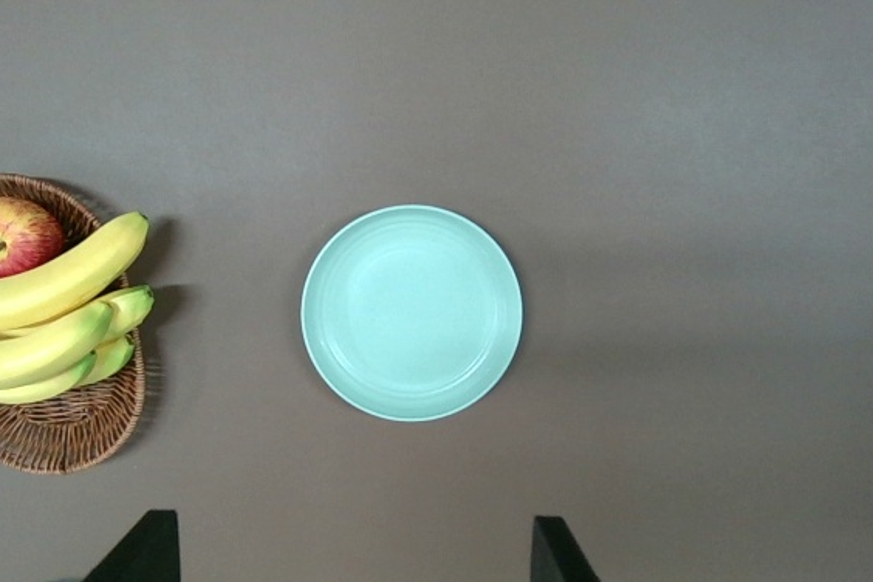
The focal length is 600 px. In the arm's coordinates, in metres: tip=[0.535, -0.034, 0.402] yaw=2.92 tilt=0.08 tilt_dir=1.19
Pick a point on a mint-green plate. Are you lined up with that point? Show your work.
Mint-green plate: at (412, 293)
Spot straight below the gripper: (389, 315)
Error right in the picture ≈ 0.022 m
Error up in the picture ≈ 0.020 m
Picture right, in the arm's axes = (cos(yaw), sin(yaw)) = (cos(2.92), sin(2.92)) = (-0.976, 0.220)
Picture up, in the arm's axes = (-sin(yaw), cos(yaw)) = (-0.220, -0.976)
Move = error right × picture right + error up × picture up = 0.022 × (-0.976, 0.220) + 0.020 × (-0.220, -0.976) = (-0.026, -0.015) m
Goal = tip + move = (0.535, -0.034) + (-0.026, -0.015) = (0.509, -0.049) m
Length of the move = √((-0.026)² + (-0.015)²) = 0.030 m
Lined up (within 0.02 m)? 0.030 ≥ 0.02, so no
